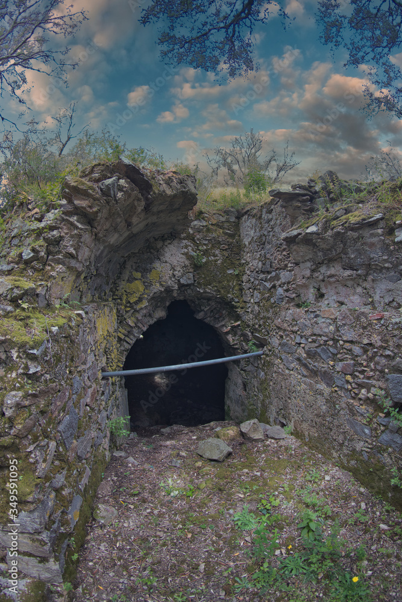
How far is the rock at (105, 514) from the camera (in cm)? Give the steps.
Opposite edges: (94, 509), (117, 516)
True span ≈ 26.3 cm
Apparent span = √((117 - 94)² + (516 - 509)²) = 24 px
Focal length ≈ 280 px
Depth = focal length × true span / apparent span = 280 × 26.3 / 24 = 306.8 cm
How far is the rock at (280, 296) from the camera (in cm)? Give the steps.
Opposite edges: (280, 287), (279, 303)
True span ≈ 29.3 cm
Apparent span = √((280 - 279)² + (303 - 287)²) = 16 px
Depth = focal length × true span / apparent span = 280 × 29.3 / 16 = 512.8 cm
